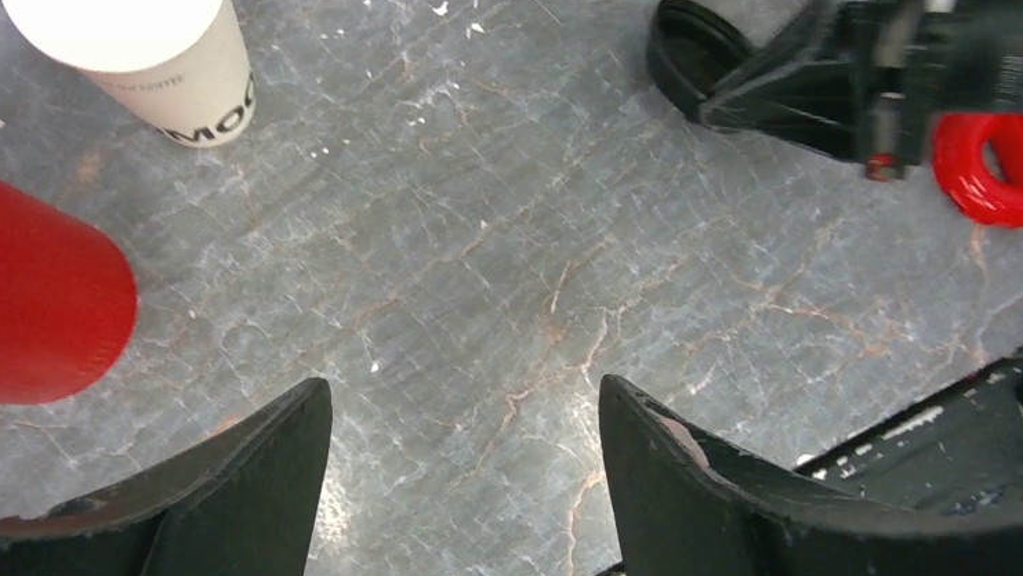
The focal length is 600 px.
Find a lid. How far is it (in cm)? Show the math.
Position in the image: (109, 28)
Edges: (18, 28), (207, 28)
Size in pixels = 207 - 18 = 189 px
Real size ≈ 7.2 cm
Depth = focal length * real size / size in pixels = 600 * 7.2 / 189 = 22.9 cm
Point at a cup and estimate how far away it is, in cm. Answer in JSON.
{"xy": [145, 35], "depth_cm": 24.2}
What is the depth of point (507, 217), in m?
0.363
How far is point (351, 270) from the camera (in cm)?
34.9
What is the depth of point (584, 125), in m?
0.375
